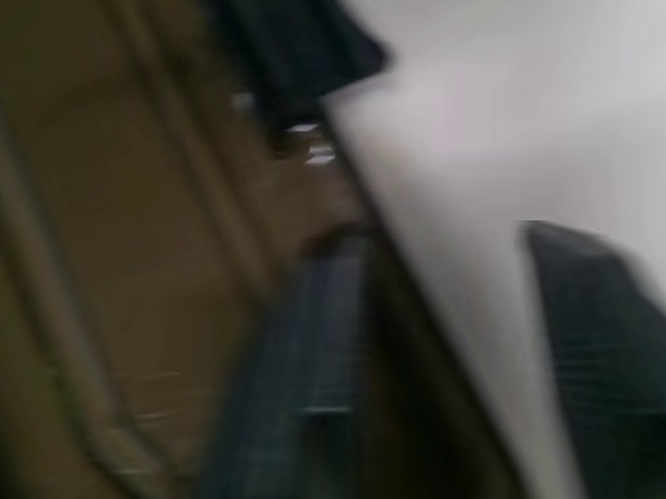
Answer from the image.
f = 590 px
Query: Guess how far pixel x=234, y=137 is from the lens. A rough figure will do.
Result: 108 millimeters
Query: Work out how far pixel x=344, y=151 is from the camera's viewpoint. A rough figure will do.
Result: 109 millimeters
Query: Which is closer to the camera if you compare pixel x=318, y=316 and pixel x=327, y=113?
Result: pixel x=318, y=316
